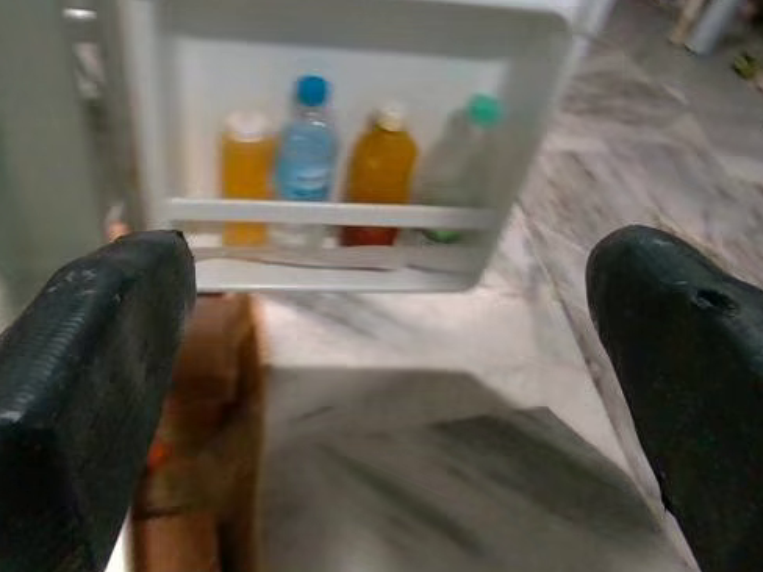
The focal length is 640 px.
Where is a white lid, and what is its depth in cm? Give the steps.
Position in the image: (244, 125)
Edge pixels: (225, 126), (269, 126)
Size in pixels = 269 − 225 = 44 px
Actual size ≈ 3.9 cm
Depth = focal length × actual size ÷ size in pixels = 640 × 3.9 ÷ 44 = 56.7 cm
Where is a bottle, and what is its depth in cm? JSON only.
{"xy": [383, 157], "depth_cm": 59.8}
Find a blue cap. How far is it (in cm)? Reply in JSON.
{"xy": [310, 89], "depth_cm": 53.1}
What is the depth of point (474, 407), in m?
0.96
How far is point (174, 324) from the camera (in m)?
0.09
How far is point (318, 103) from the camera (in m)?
0.54
